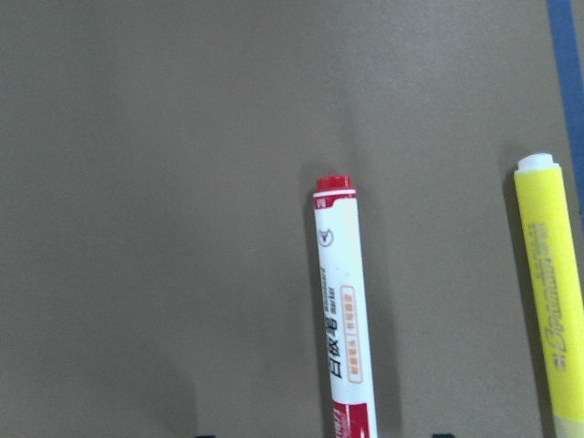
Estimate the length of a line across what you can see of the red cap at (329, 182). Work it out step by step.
Physical span ≈ 1.3 cm
Endpoints: (317, 184), (351, 181)
Span in the image = √((351 − 317)² + (184 − 181)²) = 34 px
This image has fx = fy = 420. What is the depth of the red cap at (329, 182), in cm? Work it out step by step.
Distance = focal length × physical span ÷ span in the image = 420 × 1.3 ÷ 34 = 16.1 cm
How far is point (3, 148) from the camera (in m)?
0.163
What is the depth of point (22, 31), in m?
0.164
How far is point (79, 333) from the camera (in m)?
0.163
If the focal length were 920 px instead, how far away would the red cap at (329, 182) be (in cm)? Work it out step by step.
Distance = focal length × physical span ÷ span in the image = 920 × 1.3 ÷ 34 = 35.2 cm
